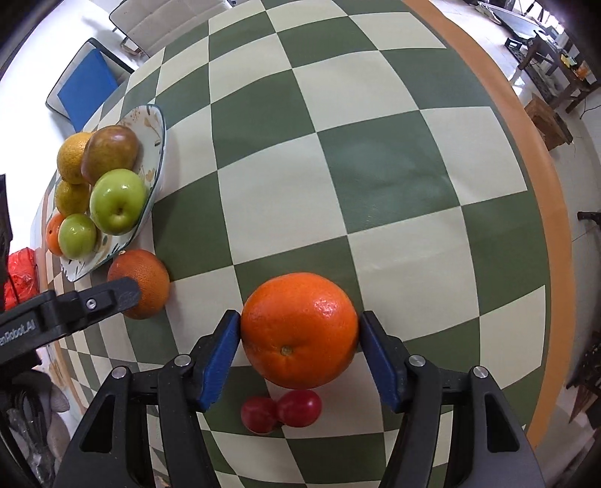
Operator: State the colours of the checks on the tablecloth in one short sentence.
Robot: The checks are dark green and off-white.
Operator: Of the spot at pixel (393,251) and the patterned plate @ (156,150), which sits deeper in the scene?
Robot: the patterned plate @ (156,150)
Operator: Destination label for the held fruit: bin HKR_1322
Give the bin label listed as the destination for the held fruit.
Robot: Bin HKR_1322
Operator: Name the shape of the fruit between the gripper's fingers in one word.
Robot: Round
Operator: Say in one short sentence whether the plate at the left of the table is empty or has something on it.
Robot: The plate has several pieces of fruit on it.
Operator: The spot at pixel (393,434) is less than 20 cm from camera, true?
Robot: yes
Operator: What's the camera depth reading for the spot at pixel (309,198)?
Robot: approx. 14.2 cm
